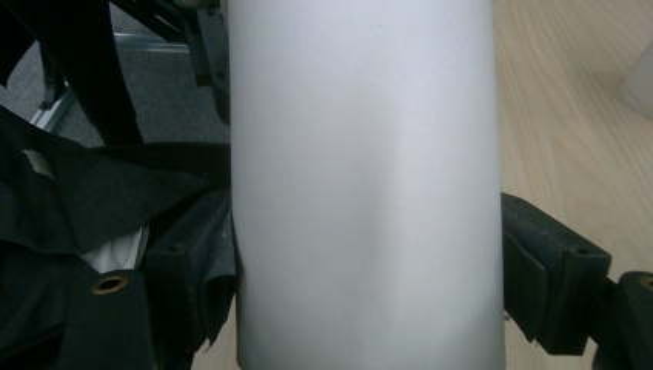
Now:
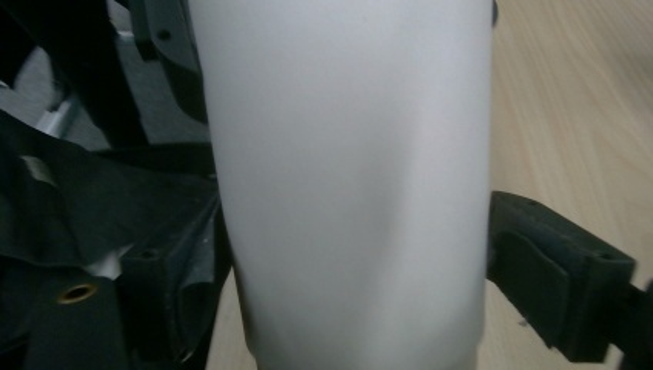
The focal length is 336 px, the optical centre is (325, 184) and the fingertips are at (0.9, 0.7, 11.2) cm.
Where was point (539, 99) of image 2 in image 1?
[507, 108]
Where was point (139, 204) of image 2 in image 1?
[135, 198]
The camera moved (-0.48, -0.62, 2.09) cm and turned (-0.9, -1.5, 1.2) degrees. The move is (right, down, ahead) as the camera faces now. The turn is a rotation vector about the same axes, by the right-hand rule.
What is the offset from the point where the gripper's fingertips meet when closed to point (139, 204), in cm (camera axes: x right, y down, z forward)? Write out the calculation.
Same point in image 1: (135, 198)
Lens distortion: small
Without the rotation = (135, 198) rotated by (0.9, 1.5, -1.2) degrees = (147, 196)
Parallax in x = 147 - 139 = 8 px, too small to triangulate
Depth: about 30.3 cm
Right of the camera: about -17.0 cm
Down from the camera: about 1.8 cm
From the fingertips = (right, down, depth) - fingertips = (-17.0, 1.8, 30.3) - (0.9, 0.7, 11.2) = (-17.9, 1.1, 19.1) cm
Would closing now pinch that exact spot? no
